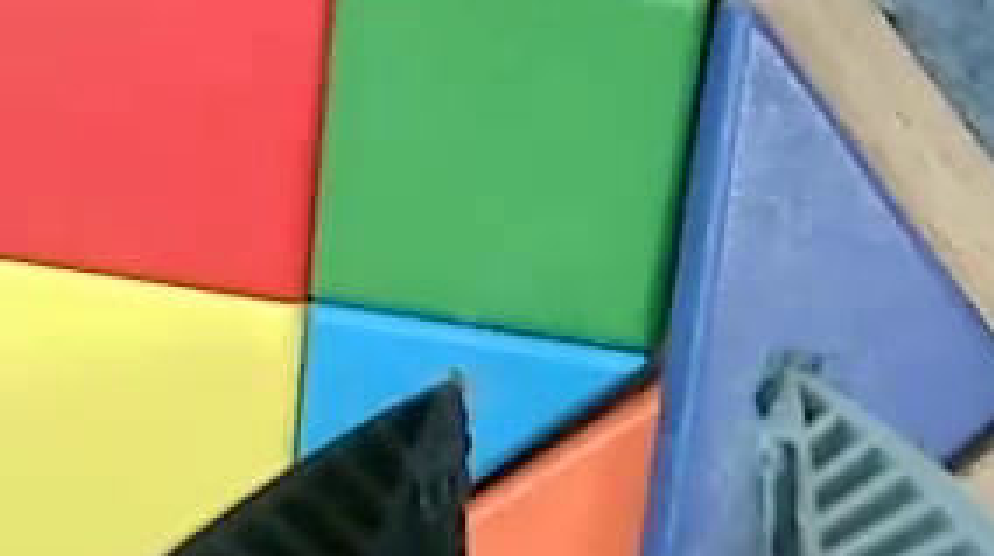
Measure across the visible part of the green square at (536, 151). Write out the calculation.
Physical size ≈ 3.5 cm
Edge pixels: (325, 123), (682, 171)
Size in the image = √((682 − 325)² + (171 − 123)²) = 360 px
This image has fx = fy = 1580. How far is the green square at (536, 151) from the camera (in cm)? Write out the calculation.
Depth = focal length × physical size ÷ size in the image = 1580 × 3.5 ÷ 360 = 15.4 cm
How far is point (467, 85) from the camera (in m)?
0.15
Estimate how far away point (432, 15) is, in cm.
15.1
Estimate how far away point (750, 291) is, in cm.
15.5
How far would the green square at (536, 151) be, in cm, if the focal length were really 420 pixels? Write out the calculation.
Depth = focal length × physical size ÷ size in the image = 420 × 3.5 ÷ 360 = 4.1 cm
